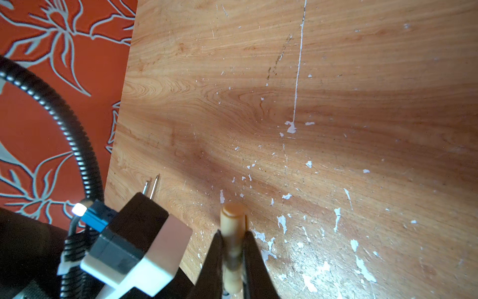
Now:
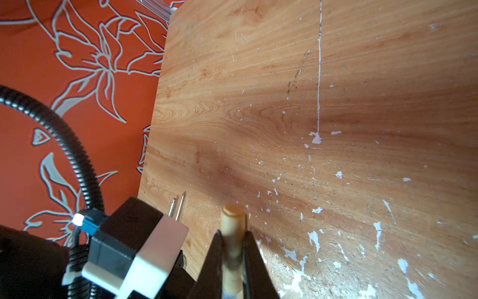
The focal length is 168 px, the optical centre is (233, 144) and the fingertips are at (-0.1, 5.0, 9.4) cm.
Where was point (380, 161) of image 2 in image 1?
[346, 153]
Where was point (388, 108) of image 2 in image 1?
[358, 103]
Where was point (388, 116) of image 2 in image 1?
[357, 111]
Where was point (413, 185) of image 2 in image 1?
[371, 176]
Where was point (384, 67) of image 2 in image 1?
[359, 62]
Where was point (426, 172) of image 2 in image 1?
[382, 165]
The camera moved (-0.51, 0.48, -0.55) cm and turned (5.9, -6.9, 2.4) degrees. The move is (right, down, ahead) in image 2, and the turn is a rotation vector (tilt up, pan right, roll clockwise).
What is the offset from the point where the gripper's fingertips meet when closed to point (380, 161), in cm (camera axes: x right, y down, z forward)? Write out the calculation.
In image 1: (346, 153)
Lens distortion: small
Without the rotation = (346, 153) rotated by (-5.9, 6.9, -2.4) degrees = (380, 167)
Parallax in y = 167 - 161 = 6 px, too small to triangulate
Depth: about 15.8 cm
Right of the camera = (x - centre x) * depth / focal length = (380 - 233) * 15.8 / 168 = 13.8 cm
Down from the camera = (y - centre y) * depth / focal length = (161 - 144) * 15.8 / 168 = 1.6 cm
Offset = (right, down, depth) - fingertips = (13.8, 1.6, 15.8) - (-0.1, 5.0, 9.4) = (13.9, -3.4, 6.4) cm
Between the fingers? no
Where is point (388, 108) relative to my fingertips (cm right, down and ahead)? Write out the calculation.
In image 1: (358, 103)
Lens distortion: small
Without the rotation = (358, 103) rotated by (-5.9, 6.9, -2.4) degrees = (388, 112)
Parallax in y = 112 - 108 = 4 px, too small to triangulate
Depth: about 15.9 cm
Right of the camera: about 14.8 cm
Down from the camera: about -3.2 cm
Offset = (right, down, depth) - fingertips = (14.8, -3.2, 15.9) - (-0.1, 5.0, 9.4) = (14.9, -8.2, 6.5) cm
Between the fingers? no
